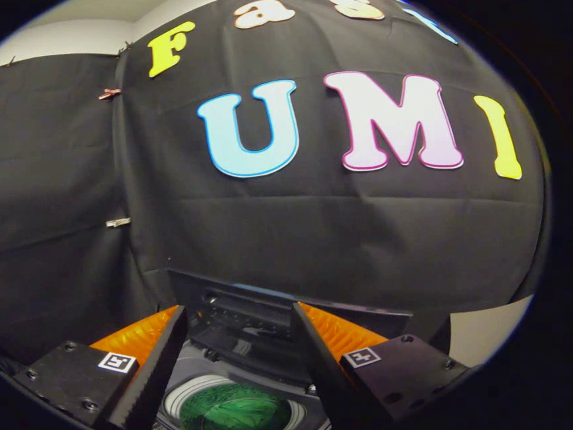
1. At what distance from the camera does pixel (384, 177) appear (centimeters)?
50.7 centimeters
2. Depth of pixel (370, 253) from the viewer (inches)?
21.9 inches
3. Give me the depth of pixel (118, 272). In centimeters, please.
70.5 centimeters
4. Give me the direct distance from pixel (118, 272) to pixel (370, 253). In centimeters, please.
96.5 centimeters
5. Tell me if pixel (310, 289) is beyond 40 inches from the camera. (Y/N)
N
